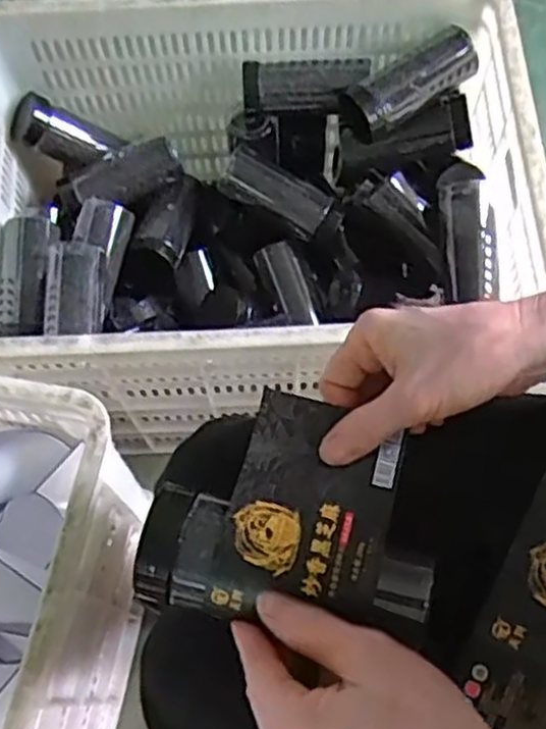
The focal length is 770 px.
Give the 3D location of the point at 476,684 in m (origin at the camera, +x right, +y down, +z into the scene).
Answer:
(0.109, 0.171, 0.404)

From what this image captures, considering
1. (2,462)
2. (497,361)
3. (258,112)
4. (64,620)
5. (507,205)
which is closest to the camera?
(497,361)

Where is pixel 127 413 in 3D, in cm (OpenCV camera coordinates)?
(-16.5, 5.6, 88.5)

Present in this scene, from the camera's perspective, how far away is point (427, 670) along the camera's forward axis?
0.344m

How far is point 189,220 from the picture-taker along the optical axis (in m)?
1.000

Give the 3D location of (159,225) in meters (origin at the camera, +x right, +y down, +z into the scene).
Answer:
(-0.145, -0.177, 1.007)

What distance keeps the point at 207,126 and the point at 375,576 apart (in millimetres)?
786

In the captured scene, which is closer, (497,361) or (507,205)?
(497,361)

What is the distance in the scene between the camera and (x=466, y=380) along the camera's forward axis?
390mm

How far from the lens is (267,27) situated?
89.4cm

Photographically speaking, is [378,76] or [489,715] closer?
[489,715]

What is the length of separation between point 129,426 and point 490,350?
617 mm

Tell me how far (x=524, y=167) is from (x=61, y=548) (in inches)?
22.82

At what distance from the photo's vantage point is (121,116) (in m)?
1.003

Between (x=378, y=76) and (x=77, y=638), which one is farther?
(x=378, y=76)

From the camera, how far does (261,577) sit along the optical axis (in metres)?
0.395

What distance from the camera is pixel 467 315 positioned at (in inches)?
15.57

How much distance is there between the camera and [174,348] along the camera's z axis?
706mm

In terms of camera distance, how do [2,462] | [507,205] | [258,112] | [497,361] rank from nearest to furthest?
[497,361] → [2,462] → [507,205] → [258,112]

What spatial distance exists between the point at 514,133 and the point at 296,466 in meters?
0.534

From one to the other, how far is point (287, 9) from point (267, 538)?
0.670 metres

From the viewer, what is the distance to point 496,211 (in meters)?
0.869

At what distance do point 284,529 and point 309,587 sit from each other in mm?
33
